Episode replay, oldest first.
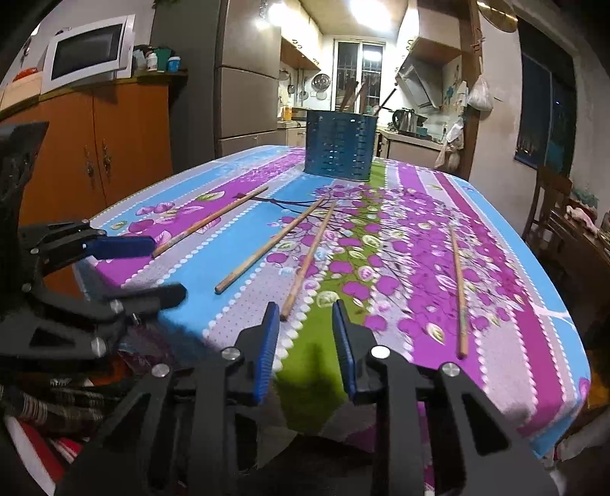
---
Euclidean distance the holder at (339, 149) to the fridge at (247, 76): 35.2 inches.
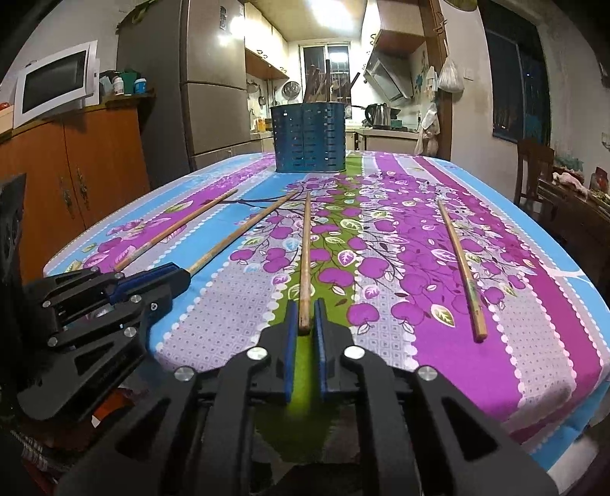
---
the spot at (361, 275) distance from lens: 6.4 inches.
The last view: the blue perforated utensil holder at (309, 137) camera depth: 16.5 inches.
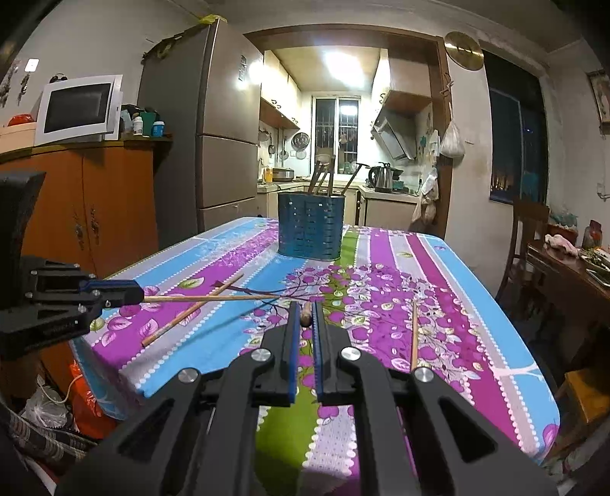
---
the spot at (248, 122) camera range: 49.5 inches.
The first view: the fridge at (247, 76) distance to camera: 36.4 inches.
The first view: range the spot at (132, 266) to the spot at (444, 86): 102.8 inches.
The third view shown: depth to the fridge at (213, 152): 39.8 inches.
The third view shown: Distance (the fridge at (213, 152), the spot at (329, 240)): 33.0 inches.
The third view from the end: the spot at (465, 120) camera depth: 45.0 inches.
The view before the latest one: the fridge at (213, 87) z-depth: 35.5 inches.
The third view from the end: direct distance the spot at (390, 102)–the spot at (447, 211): 136.5 inches.
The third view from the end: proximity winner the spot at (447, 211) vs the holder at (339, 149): The spot at (447, 211).
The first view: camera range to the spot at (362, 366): 2.8 inches.
